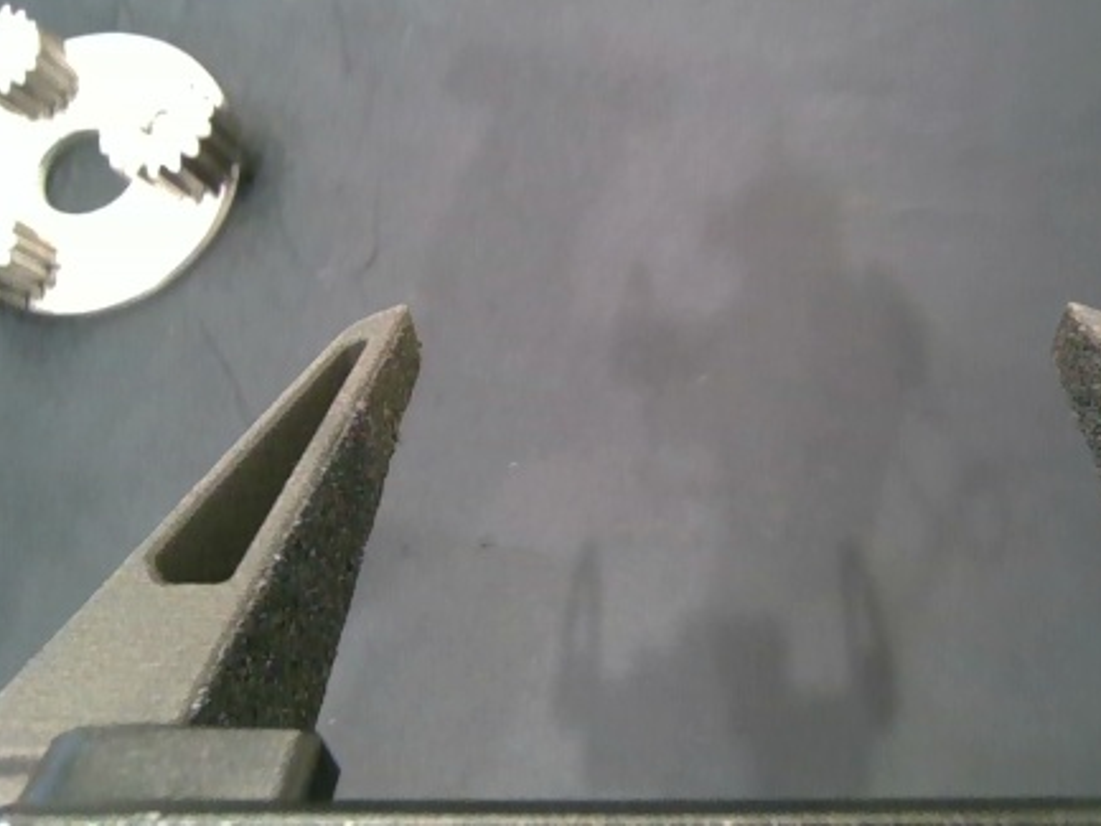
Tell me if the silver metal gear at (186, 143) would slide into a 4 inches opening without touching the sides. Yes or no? Yes
